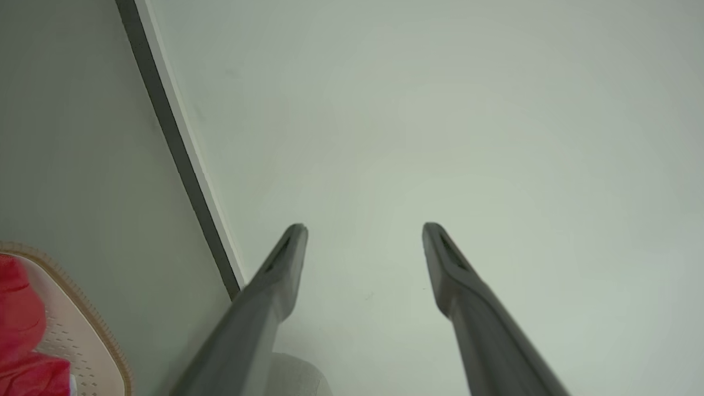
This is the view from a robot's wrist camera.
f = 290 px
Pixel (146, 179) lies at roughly 23.7 inches from the camera.
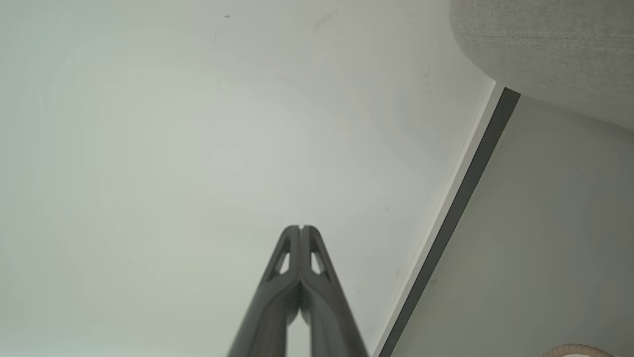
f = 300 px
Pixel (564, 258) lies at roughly 19.2 inches from the camera.
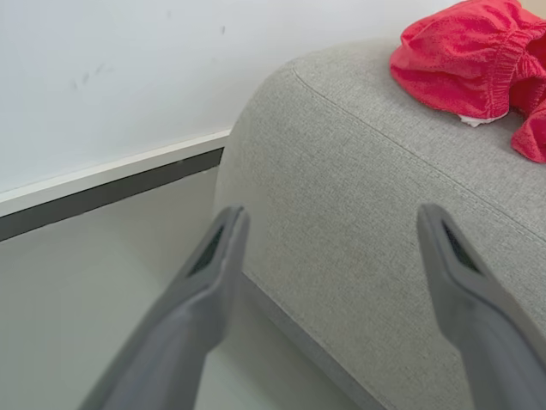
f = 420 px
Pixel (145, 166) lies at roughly 25.6 inches from the camera.
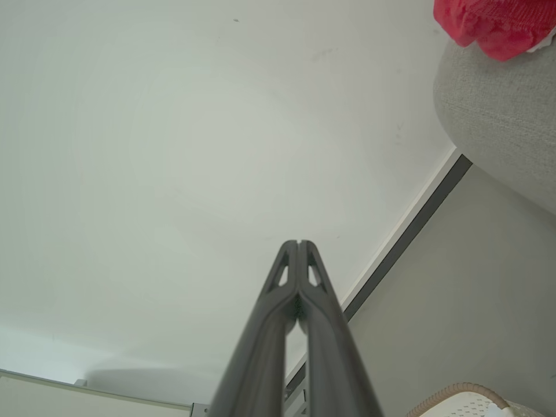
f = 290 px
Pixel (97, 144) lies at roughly 24.2 inches from the camera.
